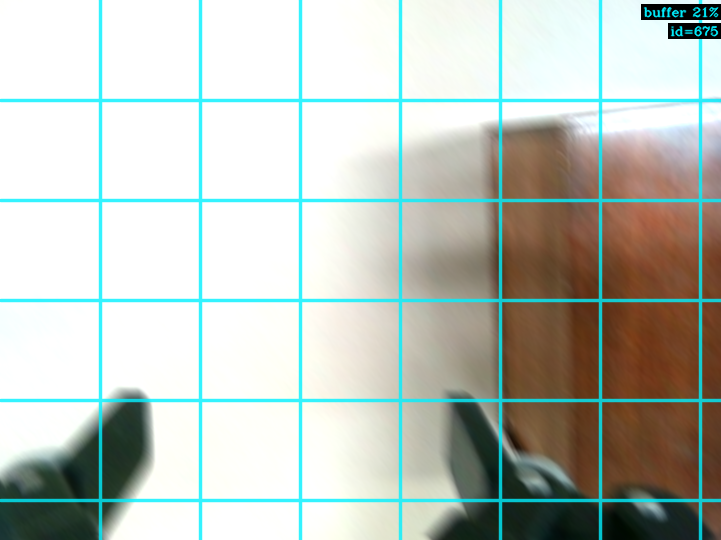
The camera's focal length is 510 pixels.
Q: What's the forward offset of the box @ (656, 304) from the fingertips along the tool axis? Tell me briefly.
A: About 180 mm, forward only.
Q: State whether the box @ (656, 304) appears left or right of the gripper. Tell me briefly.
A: Right, judging by the image.
